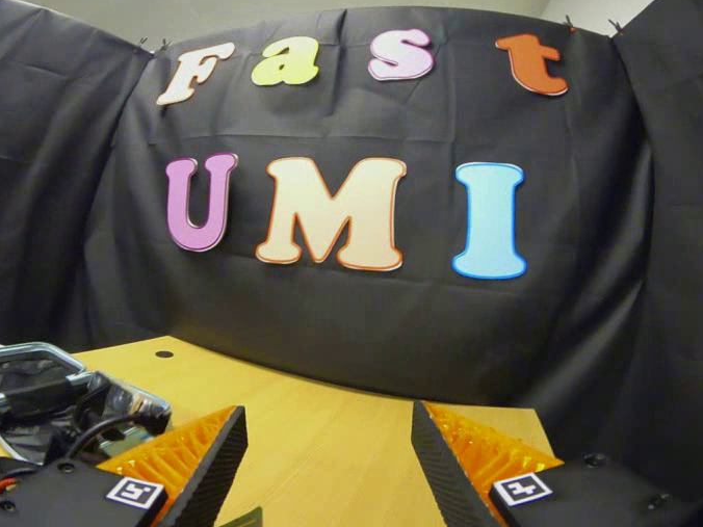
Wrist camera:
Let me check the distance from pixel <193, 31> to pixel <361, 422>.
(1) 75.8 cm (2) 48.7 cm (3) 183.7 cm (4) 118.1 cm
3
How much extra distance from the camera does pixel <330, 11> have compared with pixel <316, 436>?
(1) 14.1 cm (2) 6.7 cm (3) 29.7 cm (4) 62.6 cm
3
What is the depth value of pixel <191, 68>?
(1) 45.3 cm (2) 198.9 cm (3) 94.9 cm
3
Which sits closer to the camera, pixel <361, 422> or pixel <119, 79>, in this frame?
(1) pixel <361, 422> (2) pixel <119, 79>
1
